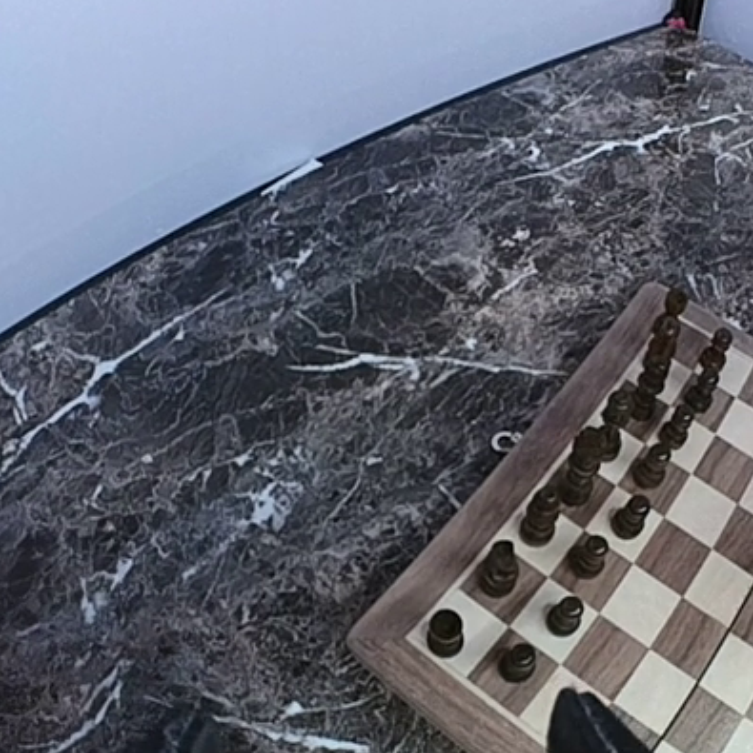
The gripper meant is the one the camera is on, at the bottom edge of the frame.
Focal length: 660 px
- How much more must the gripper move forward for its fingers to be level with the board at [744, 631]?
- ~0.129 m.
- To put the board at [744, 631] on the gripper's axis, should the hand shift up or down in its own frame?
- Down.
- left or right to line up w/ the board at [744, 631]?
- Right.
